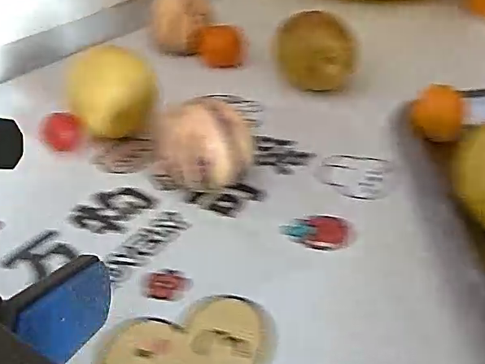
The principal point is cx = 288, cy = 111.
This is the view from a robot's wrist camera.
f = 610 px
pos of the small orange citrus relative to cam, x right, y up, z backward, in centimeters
(7.6, 0.3, -34.8)
